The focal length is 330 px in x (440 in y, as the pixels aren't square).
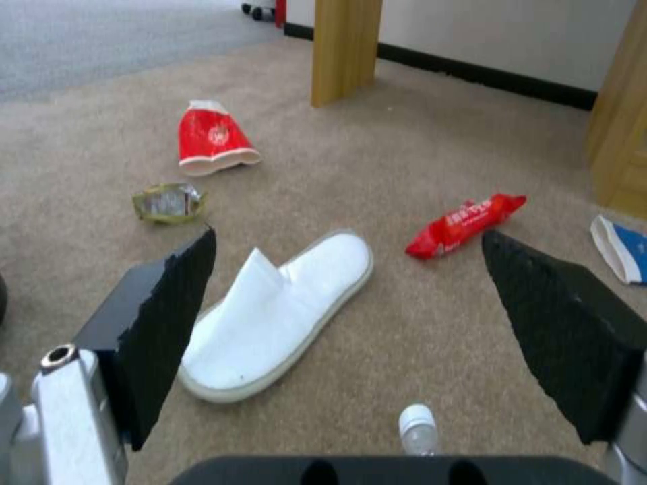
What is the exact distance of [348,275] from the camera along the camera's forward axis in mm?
427

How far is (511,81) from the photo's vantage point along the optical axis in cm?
119.1

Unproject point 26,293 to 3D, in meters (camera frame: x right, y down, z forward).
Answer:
(-0.360, 0.046, 0.394)

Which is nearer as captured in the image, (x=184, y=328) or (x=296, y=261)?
(x=184, y=328)

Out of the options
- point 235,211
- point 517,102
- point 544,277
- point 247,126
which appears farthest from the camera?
point 517,102

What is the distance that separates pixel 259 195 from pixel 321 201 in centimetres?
10.9

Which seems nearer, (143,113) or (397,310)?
(397,310)

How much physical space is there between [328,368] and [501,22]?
1240mm

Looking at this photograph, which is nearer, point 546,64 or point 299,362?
point 299,362

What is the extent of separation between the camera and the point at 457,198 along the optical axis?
0.621 metres

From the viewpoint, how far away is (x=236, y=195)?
573 millimetres

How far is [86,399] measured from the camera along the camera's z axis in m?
0.062

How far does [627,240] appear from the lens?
1.690 ft

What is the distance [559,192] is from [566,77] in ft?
2.169

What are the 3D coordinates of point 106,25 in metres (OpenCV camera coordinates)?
(-0.980, -0.742, 1.468)

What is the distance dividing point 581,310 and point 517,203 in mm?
535

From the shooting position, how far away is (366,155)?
72.5cm

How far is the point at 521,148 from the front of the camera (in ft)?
2.693

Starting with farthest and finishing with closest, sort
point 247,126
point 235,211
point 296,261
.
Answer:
1. point 247,126
2. point 235,211
3. point 296,261

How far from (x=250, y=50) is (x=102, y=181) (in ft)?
3.049

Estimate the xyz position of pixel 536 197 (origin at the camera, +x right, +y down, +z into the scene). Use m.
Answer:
(0.426, -0.069, 0.646)

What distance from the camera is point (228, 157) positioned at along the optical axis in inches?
23.90

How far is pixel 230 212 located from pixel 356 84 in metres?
0.702
